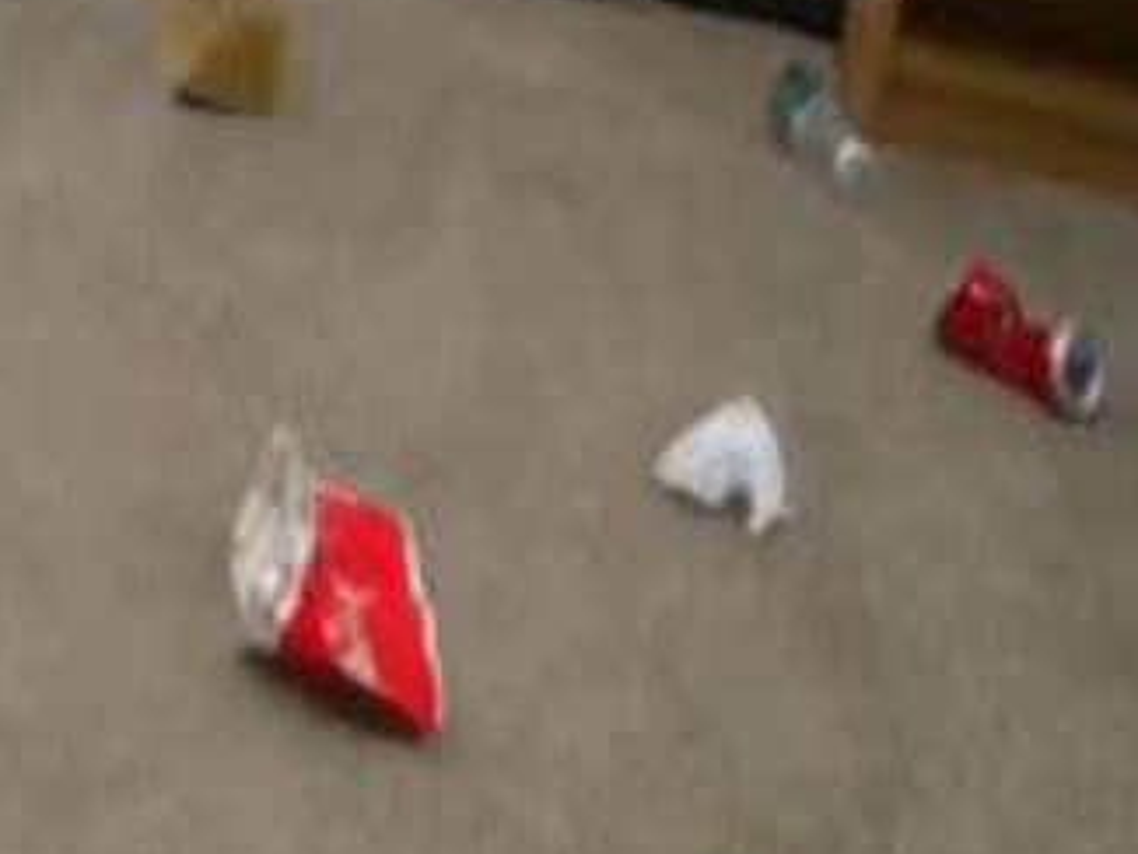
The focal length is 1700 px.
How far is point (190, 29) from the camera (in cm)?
151.9
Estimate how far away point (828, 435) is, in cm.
117.6
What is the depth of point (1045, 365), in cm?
125.8
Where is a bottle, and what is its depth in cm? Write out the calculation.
Location: (807, 120)
Edges: (778, 78), (856, 190)
Size in the image = √((856 − 778)² + (190 − 78)²) = 136 px
True size ≈ 13.5 cm
Distance = focal length × true size ÷ size in the image = 1700 × 13.5 ÷ 136 = 168.8 cm
